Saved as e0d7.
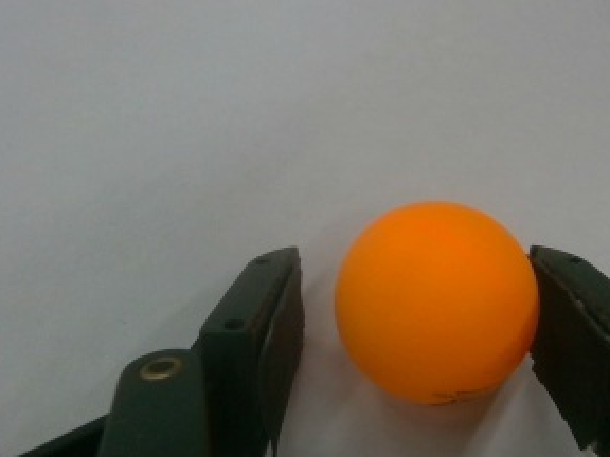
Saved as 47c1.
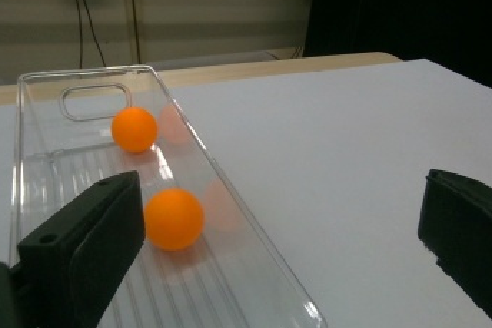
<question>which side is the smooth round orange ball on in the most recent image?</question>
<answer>Left.</answer>
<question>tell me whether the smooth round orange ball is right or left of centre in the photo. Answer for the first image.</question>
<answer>Right.</answer>
